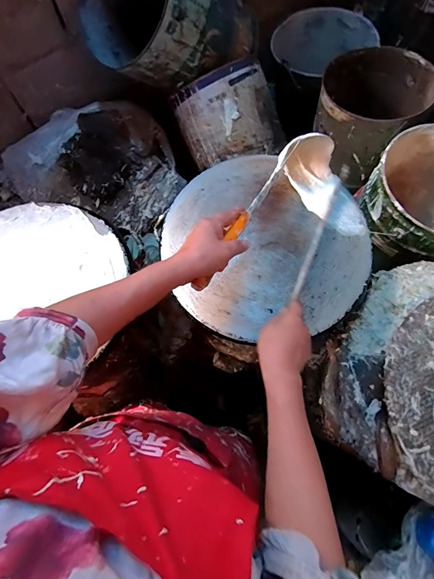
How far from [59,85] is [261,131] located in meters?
0.598

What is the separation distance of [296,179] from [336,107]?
13.69 inches

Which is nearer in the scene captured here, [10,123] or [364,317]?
[364,317]

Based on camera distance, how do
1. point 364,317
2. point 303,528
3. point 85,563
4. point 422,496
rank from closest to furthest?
point 85,563, point 303,528, point 422,496, point 364,317

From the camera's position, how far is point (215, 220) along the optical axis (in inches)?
17.67

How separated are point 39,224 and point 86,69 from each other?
0.587 meters

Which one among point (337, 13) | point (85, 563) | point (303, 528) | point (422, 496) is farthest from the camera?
point (337, 13)

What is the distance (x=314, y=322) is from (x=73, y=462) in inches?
16.33

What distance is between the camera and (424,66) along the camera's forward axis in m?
0.883

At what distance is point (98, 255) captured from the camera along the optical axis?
0.613 m

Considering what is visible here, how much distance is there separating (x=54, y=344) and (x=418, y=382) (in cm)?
57.2

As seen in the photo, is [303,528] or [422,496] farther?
[422,496]

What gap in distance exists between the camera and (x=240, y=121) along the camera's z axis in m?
0.872

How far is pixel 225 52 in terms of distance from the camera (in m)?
0.826

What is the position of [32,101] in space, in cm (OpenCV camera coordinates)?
(-52.8, -53.7, 95.5)

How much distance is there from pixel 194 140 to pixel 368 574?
3.440 feet

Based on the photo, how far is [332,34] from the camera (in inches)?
45.47

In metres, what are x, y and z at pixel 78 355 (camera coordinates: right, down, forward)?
(-0.138, 0.066, 0.333)

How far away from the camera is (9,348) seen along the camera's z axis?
1.000ft

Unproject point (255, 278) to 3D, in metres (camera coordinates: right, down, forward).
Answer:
(0.068, -0.020, 0.579)

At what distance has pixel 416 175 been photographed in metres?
0.905

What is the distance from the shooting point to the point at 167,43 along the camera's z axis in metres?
0.713

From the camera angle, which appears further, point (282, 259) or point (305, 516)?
point (282, 259)
